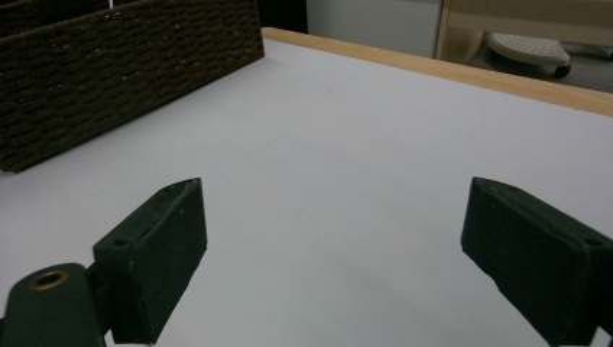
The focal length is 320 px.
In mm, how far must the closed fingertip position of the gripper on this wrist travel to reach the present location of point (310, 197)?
158

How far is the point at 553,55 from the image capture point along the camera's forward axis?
146.9 cm

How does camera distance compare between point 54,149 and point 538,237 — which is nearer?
point 538,237

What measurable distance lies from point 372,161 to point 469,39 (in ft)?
5.436

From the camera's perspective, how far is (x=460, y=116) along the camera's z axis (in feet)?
1.091

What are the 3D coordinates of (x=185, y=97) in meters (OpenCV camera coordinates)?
(-0.167, -0.105, 0.437)

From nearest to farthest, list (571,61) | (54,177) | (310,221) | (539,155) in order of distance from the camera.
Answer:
(310,221), (539,155), (54,177), (571,61)

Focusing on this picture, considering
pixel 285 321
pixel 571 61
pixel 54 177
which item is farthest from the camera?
pixel 571 61

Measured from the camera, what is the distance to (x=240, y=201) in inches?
10.79

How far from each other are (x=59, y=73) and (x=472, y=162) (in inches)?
16.61

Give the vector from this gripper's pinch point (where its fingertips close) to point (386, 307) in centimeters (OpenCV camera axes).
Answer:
(4.1, 7.6, 8.0)

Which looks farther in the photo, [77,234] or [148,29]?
[148,29]

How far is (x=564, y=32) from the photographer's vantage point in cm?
110.9

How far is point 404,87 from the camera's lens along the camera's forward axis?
394mm

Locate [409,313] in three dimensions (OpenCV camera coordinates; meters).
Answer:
(0.062, 0.084, 0.188)

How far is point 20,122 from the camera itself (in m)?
0.325

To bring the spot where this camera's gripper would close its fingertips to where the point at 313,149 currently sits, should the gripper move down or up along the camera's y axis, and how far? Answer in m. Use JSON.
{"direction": "up", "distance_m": 0.030}

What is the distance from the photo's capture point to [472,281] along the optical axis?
198 mm

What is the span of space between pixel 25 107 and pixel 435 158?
1.357 ft

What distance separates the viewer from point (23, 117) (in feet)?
1.062

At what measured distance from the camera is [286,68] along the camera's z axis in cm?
47.5

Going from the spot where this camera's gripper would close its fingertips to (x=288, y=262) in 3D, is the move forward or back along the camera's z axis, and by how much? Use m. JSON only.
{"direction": "forward", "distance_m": 0.111}

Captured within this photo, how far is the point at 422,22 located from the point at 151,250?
1562 mm

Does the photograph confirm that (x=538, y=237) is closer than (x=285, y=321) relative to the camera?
Yes

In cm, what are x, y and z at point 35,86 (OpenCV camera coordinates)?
(-27.8, -9.0, 32.0)

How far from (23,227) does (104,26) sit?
0.724 feet

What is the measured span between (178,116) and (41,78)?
0.138m
